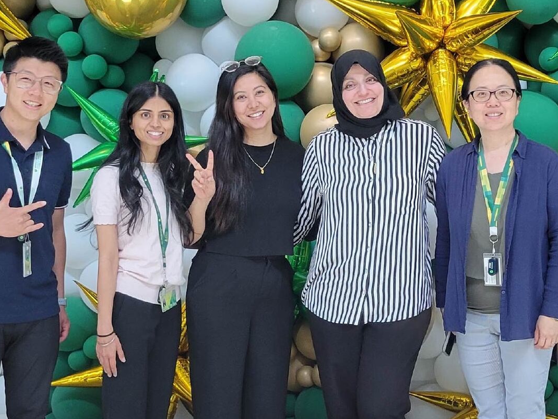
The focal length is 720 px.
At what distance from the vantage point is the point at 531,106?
2487 mm

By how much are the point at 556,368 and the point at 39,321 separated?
1.81m

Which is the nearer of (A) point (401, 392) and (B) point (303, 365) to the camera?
(A) point (401, 392)

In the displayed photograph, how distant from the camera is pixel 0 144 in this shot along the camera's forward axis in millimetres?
2081

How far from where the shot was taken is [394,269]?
81.5 inches

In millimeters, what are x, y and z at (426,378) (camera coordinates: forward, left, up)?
(2792, -578, -662)

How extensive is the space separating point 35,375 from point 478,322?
4.20 feet

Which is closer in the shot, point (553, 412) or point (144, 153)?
point (144, 153)

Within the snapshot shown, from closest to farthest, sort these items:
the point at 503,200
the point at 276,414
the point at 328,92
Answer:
the point at 503,200
the point at 276,414
the point at 328,92

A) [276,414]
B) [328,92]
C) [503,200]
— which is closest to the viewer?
[503,200]

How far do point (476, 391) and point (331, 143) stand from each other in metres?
0.84

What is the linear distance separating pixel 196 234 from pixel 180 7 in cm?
97

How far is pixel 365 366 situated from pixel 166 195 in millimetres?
789

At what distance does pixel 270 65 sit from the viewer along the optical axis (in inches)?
102

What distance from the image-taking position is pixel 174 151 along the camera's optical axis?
2.28 m

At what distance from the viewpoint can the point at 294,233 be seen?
2302mm

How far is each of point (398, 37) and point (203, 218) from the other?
3.24ft

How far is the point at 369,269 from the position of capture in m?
2.08

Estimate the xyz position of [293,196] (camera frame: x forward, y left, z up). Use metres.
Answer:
(2.26, -0.05, 0.04)

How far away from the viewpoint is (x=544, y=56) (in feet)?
8.63

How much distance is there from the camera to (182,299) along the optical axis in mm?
2476

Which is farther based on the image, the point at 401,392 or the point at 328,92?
the point at 328,92

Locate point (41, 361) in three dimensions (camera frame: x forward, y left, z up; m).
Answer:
(2.15, 0.68, -0.44)
